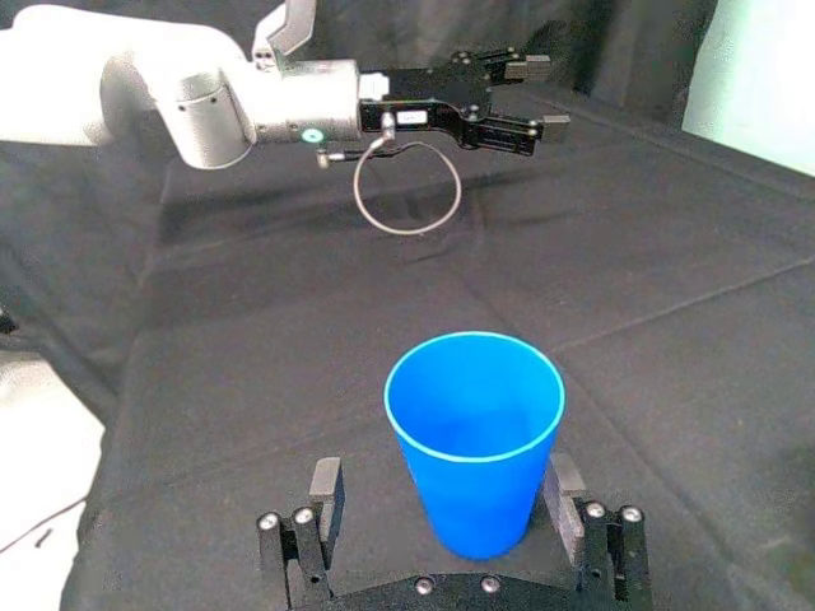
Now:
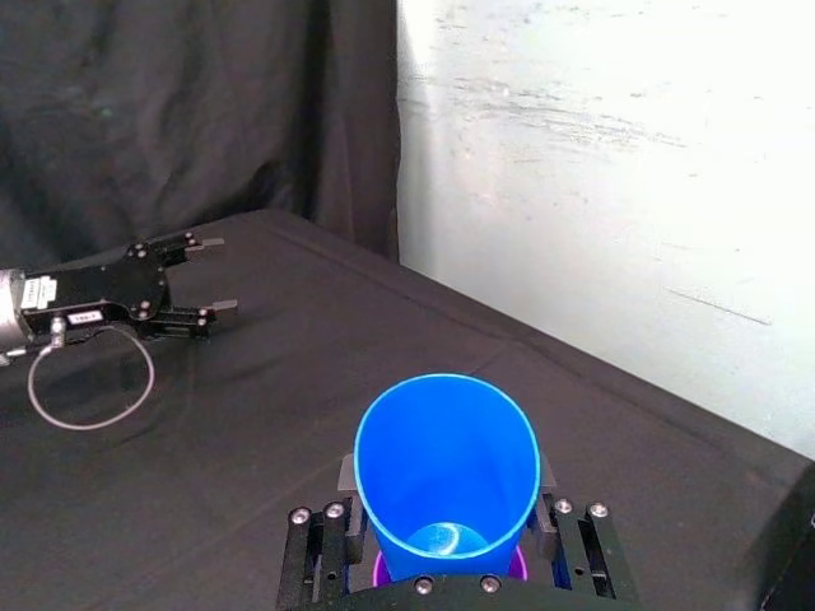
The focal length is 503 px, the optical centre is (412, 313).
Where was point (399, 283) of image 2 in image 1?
[708, 155]
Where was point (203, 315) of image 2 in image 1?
[533, 125]
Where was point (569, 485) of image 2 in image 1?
out of view
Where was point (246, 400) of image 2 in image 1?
[541, 243]
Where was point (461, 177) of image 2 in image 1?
[785, 50]
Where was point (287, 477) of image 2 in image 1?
[603, 318]
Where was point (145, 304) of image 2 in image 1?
[475, 107]
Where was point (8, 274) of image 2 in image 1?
[352, 62]
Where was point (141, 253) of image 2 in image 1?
[466, 61]
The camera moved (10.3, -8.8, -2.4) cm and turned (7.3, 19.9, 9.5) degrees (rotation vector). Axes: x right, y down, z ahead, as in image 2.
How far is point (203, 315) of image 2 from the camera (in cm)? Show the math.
Same point in image 1: (533, 125)
Lens distortion: small
Without the rotation = (533, 125) rotated by (-7.3, -19.9, -9.5) degrees = (329, 195)
Parallax in x = 329 - 203 = 126 px
Pixels from centre = 329 - 412 = -83 px
Depth = (focal length * move right - pixels from centre * move ahead) / parallax = (503 * 10.3 - (-83) * (-2.4)) / 126 = (5180.9 - 199.2) / 126 = 4981.7 / 126 = 39.5 cm
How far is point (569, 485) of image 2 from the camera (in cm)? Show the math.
Same point in image 1: out of view, so can't triangulate
Depth ≈ 35.6 cm
